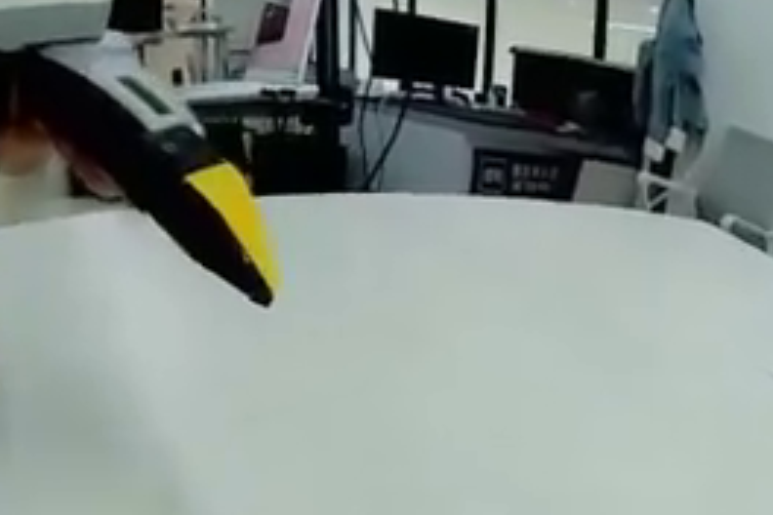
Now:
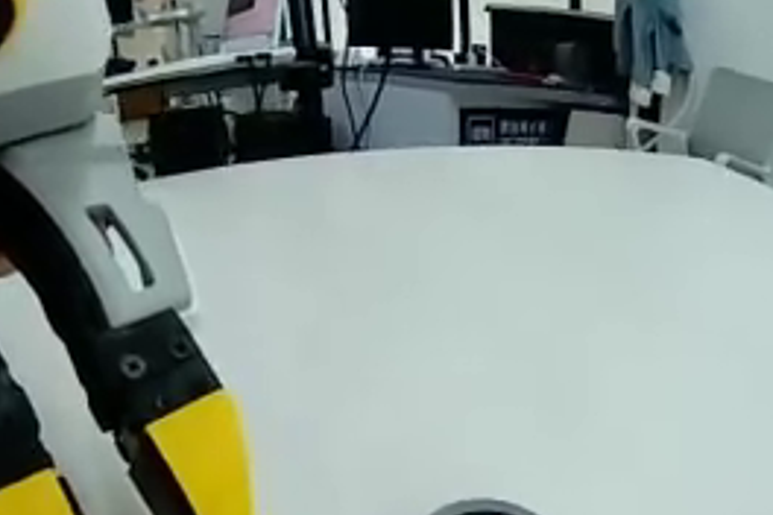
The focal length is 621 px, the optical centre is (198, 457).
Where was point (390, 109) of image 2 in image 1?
[406, 145]
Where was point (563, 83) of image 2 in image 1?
[579, 131]
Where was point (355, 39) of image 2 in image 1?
[379, 70]
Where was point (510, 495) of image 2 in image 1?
out of view
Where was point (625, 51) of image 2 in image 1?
[643, 104]
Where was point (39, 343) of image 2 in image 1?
[58, 356]
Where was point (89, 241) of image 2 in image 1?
moved
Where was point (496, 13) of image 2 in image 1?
[520, 55]
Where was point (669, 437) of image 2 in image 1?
[619, 493]
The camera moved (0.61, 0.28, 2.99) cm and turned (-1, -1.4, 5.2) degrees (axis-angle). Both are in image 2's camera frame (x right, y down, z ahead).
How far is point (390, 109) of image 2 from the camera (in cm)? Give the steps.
Match in image 1: (406, 145)
Lens distortion: too large to triangulate
Estimated depth ≈ 195.1 cm
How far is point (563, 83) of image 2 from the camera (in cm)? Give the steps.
Match in image 1: (579, 131)
Lens distortion: too large to triangulate
Estimated depth ≈ 170.2 cm
